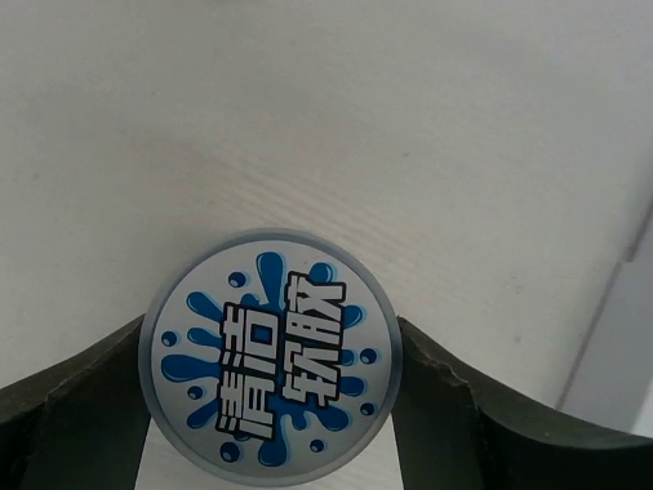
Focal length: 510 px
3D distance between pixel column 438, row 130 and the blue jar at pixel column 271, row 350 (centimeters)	14.4
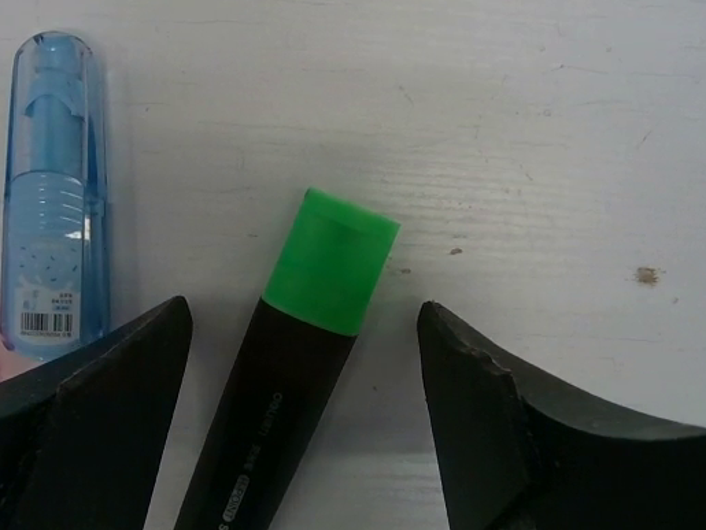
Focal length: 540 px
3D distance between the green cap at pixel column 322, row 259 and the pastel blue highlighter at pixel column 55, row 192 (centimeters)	7.0
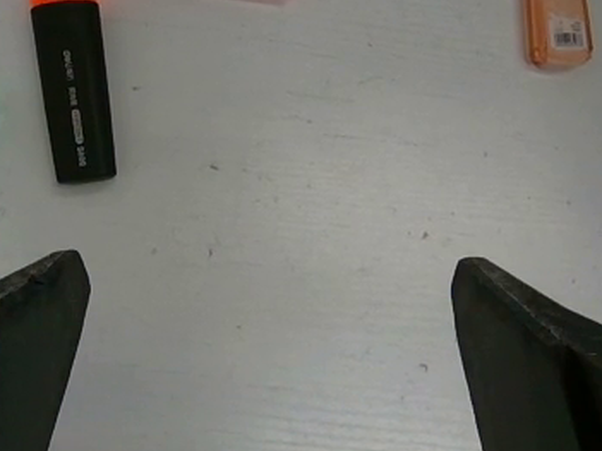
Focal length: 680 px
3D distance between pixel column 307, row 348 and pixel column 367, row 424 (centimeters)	4.0
